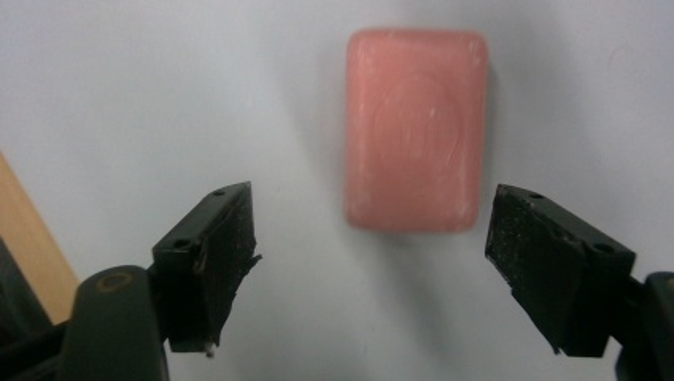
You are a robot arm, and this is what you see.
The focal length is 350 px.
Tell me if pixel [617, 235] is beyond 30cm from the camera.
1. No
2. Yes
1
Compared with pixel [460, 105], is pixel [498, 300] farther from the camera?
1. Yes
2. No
1
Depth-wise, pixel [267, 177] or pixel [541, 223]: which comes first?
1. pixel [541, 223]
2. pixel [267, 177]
1
